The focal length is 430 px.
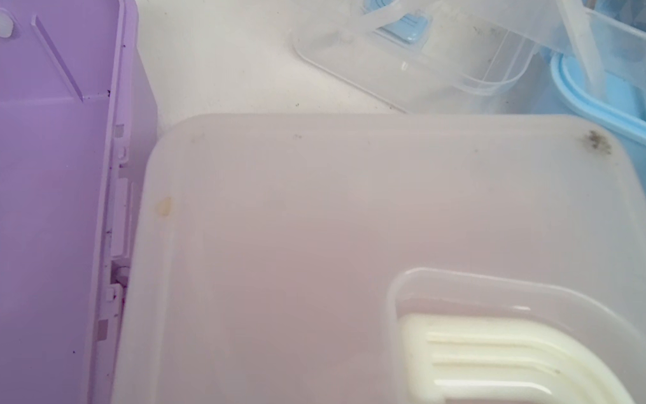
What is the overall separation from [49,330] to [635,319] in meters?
0.237

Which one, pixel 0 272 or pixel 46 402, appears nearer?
pixel 46 402

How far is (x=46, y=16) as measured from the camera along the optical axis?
0.711 feet

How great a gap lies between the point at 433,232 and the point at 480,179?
0.023 meters

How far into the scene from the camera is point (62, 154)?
250mm

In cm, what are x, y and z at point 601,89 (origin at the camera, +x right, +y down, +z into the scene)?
(13.5, -5.2, 22.0)

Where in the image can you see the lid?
(284, 267)

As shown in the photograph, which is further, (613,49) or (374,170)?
(613,49)

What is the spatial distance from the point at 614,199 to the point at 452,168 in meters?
0.046

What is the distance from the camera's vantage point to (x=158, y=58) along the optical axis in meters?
0.302

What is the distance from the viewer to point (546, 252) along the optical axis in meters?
0.124

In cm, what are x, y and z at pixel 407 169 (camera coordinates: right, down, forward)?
(2.5, -0.9, 13.3)

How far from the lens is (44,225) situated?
0.229 m

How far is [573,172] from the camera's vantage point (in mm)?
135

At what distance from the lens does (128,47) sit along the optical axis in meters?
0.198

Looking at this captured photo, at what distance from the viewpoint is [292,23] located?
334 mm

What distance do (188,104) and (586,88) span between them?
0.755 ft

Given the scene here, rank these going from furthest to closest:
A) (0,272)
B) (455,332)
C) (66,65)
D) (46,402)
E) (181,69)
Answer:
(181,69) → (66,65) → (0,272) → (46,402) → (455,332)
